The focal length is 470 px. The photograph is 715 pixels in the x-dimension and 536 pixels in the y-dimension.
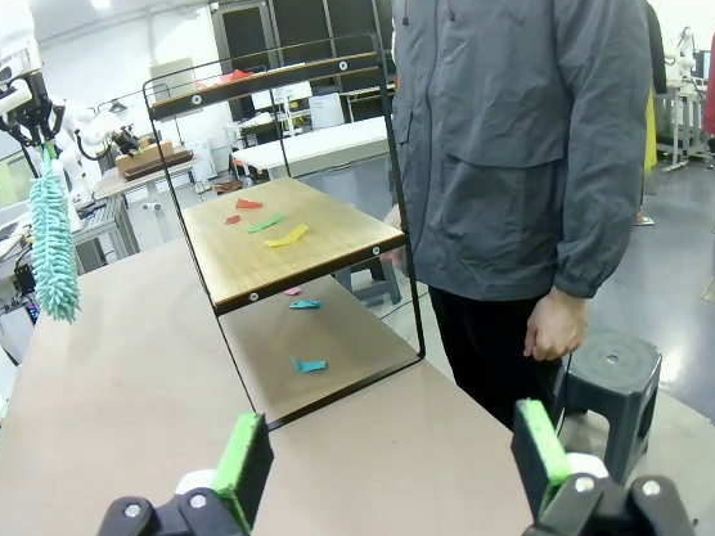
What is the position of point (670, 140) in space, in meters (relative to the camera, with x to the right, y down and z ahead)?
(2.812, -1.183, 3.401)

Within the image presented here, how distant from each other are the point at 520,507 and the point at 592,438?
1076mm

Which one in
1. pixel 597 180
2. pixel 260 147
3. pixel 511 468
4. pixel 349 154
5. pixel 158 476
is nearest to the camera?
pixel 511 468

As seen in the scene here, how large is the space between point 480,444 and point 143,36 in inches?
246.57

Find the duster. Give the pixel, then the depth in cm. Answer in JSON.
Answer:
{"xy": [52, 248], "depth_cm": 64.8}

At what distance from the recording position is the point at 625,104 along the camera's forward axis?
43.1 centimetres

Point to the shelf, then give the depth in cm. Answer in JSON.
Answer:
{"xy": [288, 237], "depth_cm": 51.4}

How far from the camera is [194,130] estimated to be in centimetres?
570.3

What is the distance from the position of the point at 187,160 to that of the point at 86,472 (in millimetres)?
2078

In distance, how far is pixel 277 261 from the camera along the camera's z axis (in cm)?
46.1

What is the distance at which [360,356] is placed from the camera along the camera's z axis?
1.845 ft

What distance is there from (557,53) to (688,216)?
2.619 metres

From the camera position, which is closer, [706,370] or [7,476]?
[7,476]

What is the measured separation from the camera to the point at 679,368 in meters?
1.320

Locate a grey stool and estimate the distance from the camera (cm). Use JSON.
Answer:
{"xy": [610, 364], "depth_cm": 104.1}

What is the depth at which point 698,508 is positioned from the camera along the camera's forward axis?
85.0 centimetres

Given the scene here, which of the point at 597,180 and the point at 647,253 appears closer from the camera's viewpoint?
the point at 597,180

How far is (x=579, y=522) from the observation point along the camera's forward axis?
7.6 cm

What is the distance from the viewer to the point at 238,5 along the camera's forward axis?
17.825 feet

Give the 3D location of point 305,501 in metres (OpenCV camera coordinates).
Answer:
(-0.048, 0.209, 0.377)
